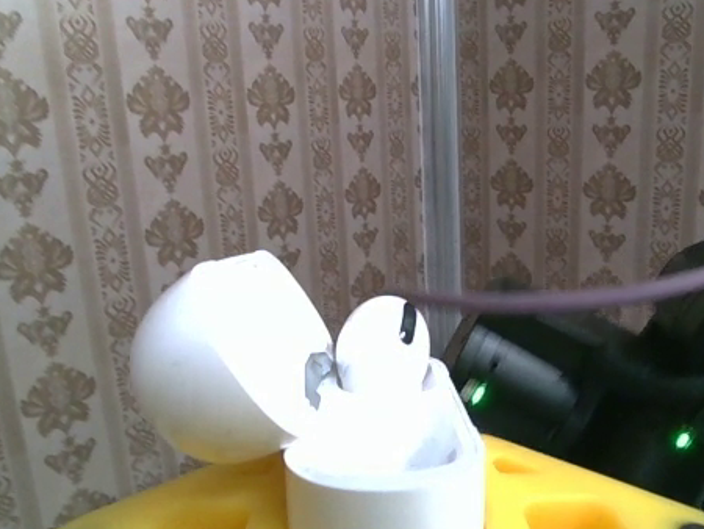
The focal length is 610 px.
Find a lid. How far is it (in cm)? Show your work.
Position in the image: (221, 356)
Endpoints: (175, 283), (288, 441)
Size in pixels = sqrt((288 - 175)^2 + (441 - 283)^2) = 194 px
Physical size: about 1.9 cm
Distance from the camera = focal length * physical size / size in pixels = 610 * 1.9 / 194 = 6.0 cm
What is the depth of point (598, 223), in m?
0.782
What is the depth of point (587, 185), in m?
0.782
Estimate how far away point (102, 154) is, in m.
0.586
